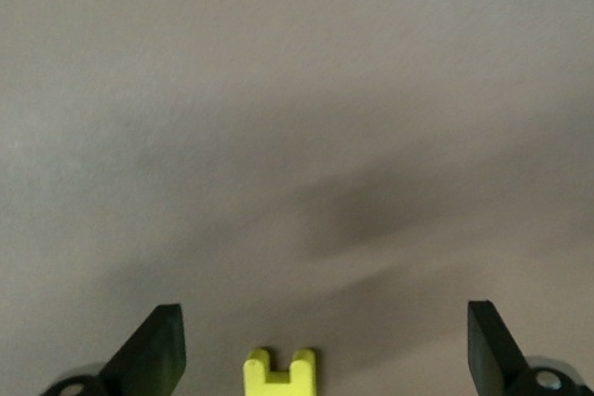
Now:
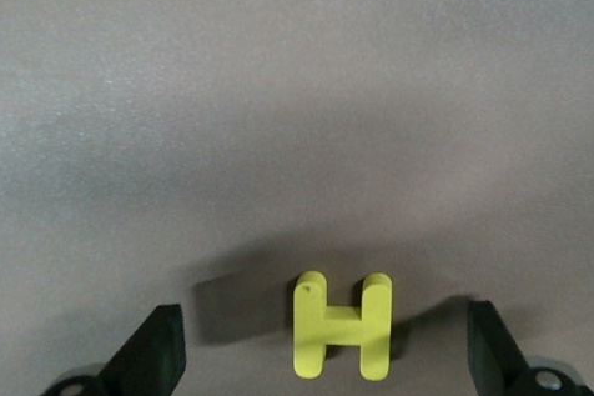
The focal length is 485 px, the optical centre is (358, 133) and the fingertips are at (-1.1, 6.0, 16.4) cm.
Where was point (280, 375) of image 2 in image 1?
out of view
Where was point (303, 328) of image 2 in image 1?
[250, 390]
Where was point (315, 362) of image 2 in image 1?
out of view
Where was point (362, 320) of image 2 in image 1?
[291, 384]
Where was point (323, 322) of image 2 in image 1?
[264, 386]
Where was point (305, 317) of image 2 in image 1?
[251, 383]
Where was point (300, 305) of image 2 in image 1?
[248, 374]
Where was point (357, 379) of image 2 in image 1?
out of view
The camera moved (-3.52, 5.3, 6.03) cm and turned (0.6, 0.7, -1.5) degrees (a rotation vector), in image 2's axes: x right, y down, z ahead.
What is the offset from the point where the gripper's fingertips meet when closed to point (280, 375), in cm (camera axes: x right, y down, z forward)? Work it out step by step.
Match in image 1: out of view, so can't triangulate
Depth ≈ 15.8 cm
Right of the camera = (x - centre x) × depth / focal length = (280 - 358) × 15.8 / 485 = -2.5 cm
Down from the camera = (y - centre y) × depth / focal length = (375 - 133) × 15.8 / 485 = 7.9 cm
From the fingertips = (right, down, depth) - fingertips = (-2.5, 7.9, 15.8) - (-1.1, 6.0, 16.4) = (-1.4, 1.9, -0.6) cm
If I closed now, would that point be between the fingertips? no
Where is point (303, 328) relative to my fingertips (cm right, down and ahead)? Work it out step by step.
Match in image 1: (250, 390)
Lens distortion: small
Corrected for the turn = (250, 390) rotated by (-0.6, -0.7, 1.5) degrees = (236, 394)
Parallax in x = 236 - 303 = -67 px
Pixels from centre = 236 - 358 = -122 px
Depth = (focal length × move right - pixels from centre × move ahead) / parallax = (485 × (-3.52) - (-122) × 6.03) / (-67) = (-1707.2 - (-735.66)) / (-67) = -971.54 / (-67) = 14.5 cm
Right of the camera = (x - centre x) × depth / focal length = (303 - 358) × 14.5 / 485 = -1.6 cm
Down from the camera = (y - centre y) × depth / focal length = (328 - 133) × 14.5 / 485 = 5.8 cm
From the fingertips = (right, down, depth) - fingertips = (-1.6, 5.8, 14.5) - (-1.1, 6.0, 16.4) = (-0.5, -0.2, -1.9) cm
If I closed now, would that point be between the fingertips? yes
